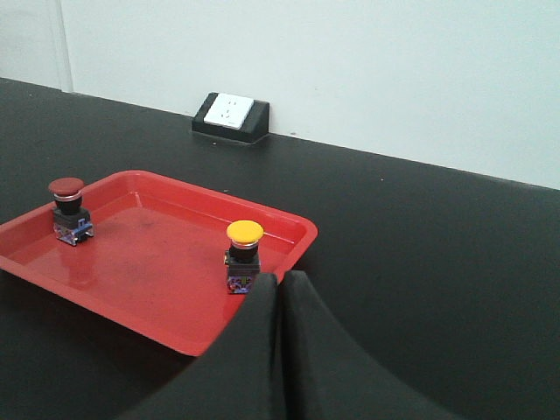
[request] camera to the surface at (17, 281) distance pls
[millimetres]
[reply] 473 mm
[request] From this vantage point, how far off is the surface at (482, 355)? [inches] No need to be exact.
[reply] 17 in
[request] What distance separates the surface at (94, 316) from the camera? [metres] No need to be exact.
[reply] 0.43 m
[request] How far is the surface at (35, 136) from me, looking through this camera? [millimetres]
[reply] 860 mm
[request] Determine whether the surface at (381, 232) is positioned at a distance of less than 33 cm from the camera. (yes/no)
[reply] no
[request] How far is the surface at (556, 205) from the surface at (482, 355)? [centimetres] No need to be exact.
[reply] 44 cm
